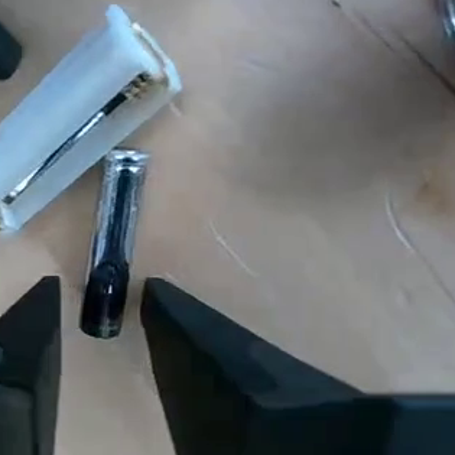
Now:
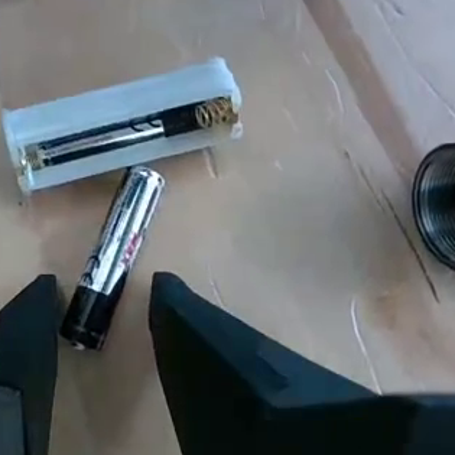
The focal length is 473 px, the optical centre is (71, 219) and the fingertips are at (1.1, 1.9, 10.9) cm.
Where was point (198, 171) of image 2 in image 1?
[171, 120]
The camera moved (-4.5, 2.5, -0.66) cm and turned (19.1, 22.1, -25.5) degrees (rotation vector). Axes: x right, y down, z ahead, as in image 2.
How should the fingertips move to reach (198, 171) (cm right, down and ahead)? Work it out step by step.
In image 1: (171, 120)
Lens distortion: small
Without the rotation = (171, 120) rotated by (-19.1, -22.1, 25.5) degrees = (-12, 288)
Parallax in x = -12 − 198 = -210 px
Pixels from centre = -12 − 71 = -83 px
Depth = (focal length × move right − pixels from centre × move ahead) ÷ parallax = (473 × (-4.5) − (-83) × (-0.66)) ÷ (-210) = (-2128.5 − 54.78) ÷ (-210) = -2183.28 ÷ (-210) = 10.4 cm
Right of the camera = (x − centre x) × depth ÷ focal length = (198 − 71) × 10.4 ÷ 473 = 2.8 cm
Down from the camera = (y − centre y) × depth ÷ focal length = (171 − 219) × 10.4 ÷ 473 = -1.1 cm
Offset = (right, down, depth) − fingertips = (2.8, -1.1, 10.4) − (1.1, 1.9, 10.9) = (1.7, -3.0, -0.5) cm
Between the fingers? no
